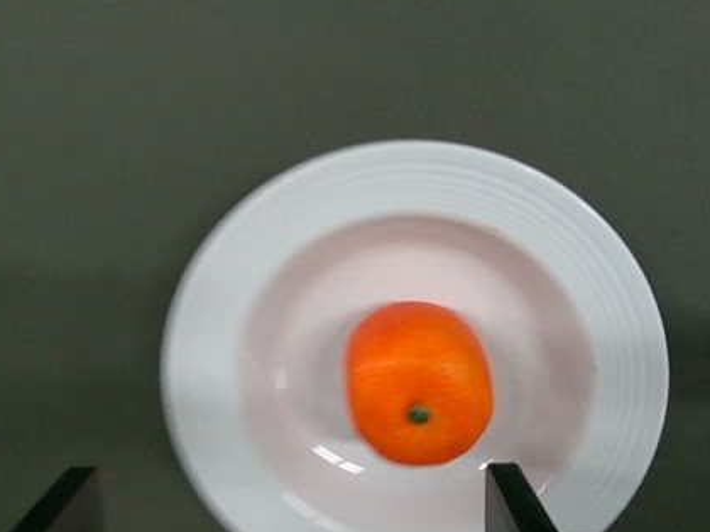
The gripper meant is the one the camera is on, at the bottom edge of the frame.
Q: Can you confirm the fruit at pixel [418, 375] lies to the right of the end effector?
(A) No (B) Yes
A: B
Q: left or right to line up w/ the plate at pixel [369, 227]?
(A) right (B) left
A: A
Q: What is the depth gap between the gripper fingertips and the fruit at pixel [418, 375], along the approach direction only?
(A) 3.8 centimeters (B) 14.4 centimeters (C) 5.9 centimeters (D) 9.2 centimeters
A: D
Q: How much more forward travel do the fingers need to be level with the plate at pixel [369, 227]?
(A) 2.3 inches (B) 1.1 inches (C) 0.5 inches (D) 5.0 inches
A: D
